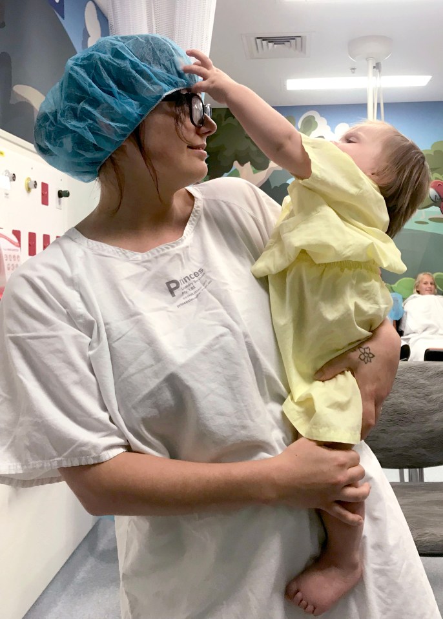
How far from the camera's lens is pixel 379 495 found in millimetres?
945

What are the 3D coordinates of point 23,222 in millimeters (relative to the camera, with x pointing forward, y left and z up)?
(2180, 796, 351)

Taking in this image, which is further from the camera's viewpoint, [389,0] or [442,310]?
[442,310]

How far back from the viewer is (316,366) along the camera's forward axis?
0.95 m

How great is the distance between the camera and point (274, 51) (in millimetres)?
4961

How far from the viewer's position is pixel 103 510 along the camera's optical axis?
0.81m

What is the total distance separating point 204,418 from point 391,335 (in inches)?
15.5

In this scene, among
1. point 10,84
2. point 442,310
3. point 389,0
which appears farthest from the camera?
point 442,310

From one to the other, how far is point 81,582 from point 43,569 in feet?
0.67

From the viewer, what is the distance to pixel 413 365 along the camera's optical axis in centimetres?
207

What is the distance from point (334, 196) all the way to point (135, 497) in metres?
0.61

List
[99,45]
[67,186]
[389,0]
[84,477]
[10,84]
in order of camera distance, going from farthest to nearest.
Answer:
[389,0]
[67,186]
[10,84]
[99,45]
[84,477]

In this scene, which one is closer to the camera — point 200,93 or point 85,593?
point 200,93

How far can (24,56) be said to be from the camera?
2309mm

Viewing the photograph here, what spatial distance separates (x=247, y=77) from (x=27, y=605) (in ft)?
16.6

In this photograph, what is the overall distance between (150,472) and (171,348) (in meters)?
0.19

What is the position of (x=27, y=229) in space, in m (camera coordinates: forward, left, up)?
(2.22, 0.79, 0.33)

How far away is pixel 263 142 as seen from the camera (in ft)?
3.12

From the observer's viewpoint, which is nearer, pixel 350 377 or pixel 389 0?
pixel 350 377

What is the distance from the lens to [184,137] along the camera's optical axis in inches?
36.1

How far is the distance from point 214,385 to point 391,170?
1.99ft

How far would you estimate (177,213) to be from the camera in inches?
40.0

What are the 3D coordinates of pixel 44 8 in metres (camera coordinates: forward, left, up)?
(2.54, 0.83, 1.41)
